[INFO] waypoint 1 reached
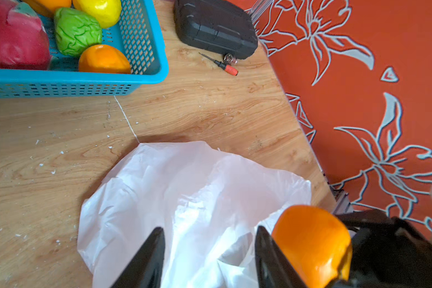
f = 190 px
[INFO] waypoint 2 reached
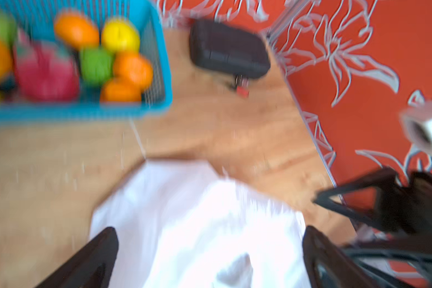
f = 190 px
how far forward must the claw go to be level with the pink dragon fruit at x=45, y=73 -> 22.8 cm
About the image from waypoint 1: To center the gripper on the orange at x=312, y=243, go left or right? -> Right
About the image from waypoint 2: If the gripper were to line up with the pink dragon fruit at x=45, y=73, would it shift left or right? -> Left
